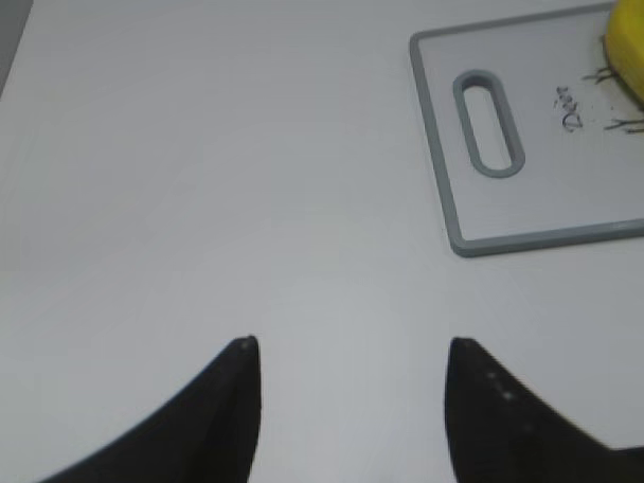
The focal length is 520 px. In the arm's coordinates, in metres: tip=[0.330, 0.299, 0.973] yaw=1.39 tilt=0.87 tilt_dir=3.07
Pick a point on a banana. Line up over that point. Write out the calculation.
Banana: at (641, 57)
Where the gripper would land: (391, 468)
Error right in the image ≈ 0.192 m
Error up in the image ≈ 0.270 m
Image right, in the arm's axes = (cos(yaw), sin(yaw)) = (cos(1.39), sin(1.39)) = (0.180, 0.984)
Image up, in the arm's axes = (-sin(yaw), cos(yaw)) = (-0.984, 0.180)
Move = error right × image right + error up × image up = 0.192 × (0.180, 0.984) + 0.270 × (-0.984, 0.180) = (-0.231, 0.238) m
New position = tip + move = (0.330, 0.299) + (-0.231, 0.238) = (0.099, 0.537) m
Distance to move = √((-0.231)² + 0.238²) = 0.332 m
Lined up already (within 0.02 m)? 0.332 ≥ 0.02, so no
